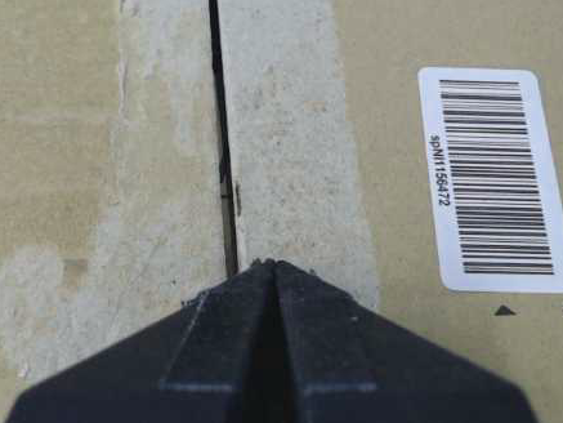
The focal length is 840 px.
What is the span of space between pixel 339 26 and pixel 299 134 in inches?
1.32

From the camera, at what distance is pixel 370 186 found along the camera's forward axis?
182 millimetres

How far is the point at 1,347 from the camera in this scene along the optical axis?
6.31 inches

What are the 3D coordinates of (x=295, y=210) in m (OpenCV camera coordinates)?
(0.003, 0.000, 0.177)

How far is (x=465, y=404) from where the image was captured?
0.09 meters

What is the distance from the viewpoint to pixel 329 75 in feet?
0.64

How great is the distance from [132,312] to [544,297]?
0.275ft

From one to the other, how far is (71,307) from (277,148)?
5.6 centimetres

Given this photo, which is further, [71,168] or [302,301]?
[71,168]

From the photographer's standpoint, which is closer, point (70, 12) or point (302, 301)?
point (302, 301)

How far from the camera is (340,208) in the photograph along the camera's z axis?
7.02 inches

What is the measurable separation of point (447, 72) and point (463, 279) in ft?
0.17

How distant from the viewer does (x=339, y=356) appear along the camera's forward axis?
106 millimetres

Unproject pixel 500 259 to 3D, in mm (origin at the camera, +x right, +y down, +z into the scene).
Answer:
(46, 10, 175)

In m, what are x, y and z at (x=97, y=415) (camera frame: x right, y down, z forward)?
(-0.020, 0.022, 0.090)

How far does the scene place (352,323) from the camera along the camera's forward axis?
0.387 feet

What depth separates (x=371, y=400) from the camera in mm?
93

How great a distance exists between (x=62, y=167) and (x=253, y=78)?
0.05 m

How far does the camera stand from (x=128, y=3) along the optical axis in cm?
20.6

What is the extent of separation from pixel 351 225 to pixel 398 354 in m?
0.07
